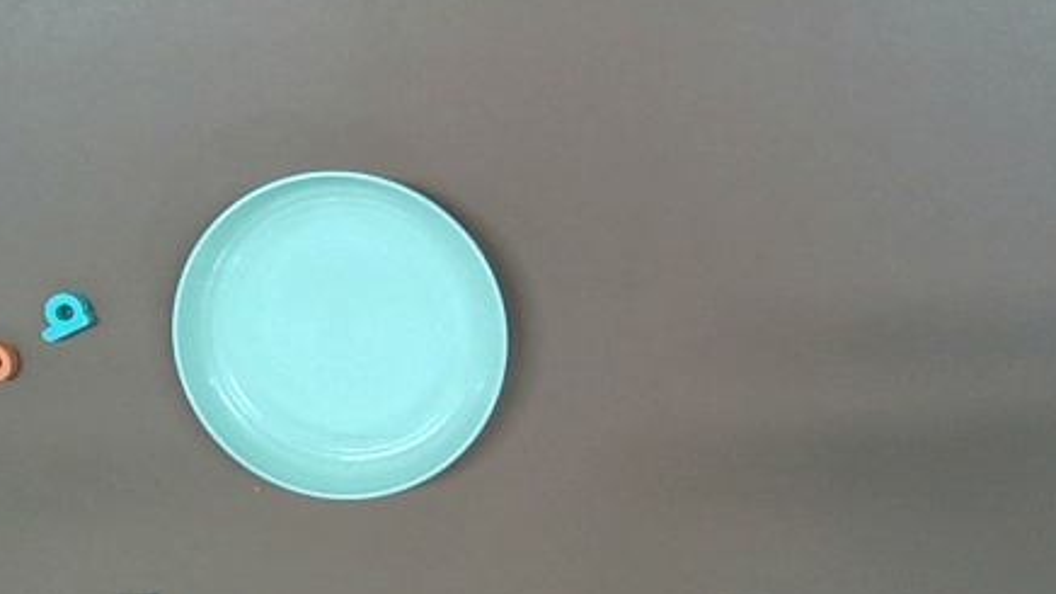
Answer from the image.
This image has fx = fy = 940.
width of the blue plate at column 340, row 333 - 19.8 centimetres.
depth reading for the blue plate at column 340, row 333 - 57.4 centimetres.
